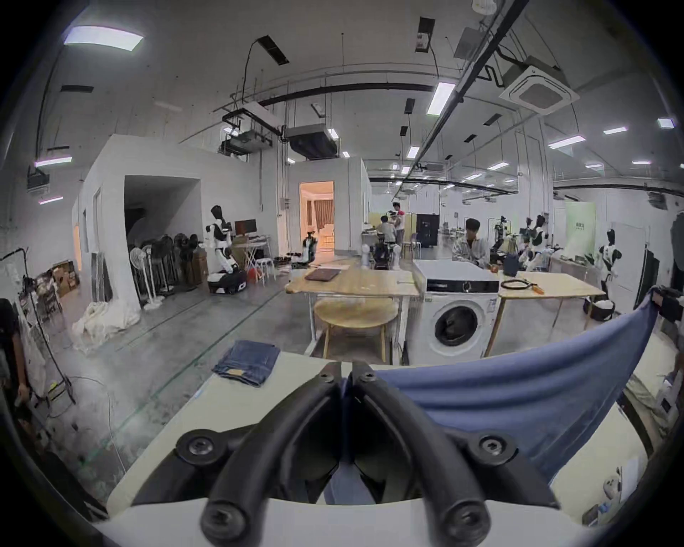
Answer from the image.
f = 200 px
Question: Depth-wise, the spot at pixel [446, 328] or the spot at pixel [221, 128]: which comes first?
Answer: spot at pixel [446, 328]

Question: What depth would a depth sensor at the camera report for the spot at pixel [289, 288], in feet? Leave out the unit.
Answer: 4.8

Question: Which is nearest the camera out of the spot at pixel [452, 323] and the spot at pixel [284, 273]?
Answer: spot at pixel [452, 323]

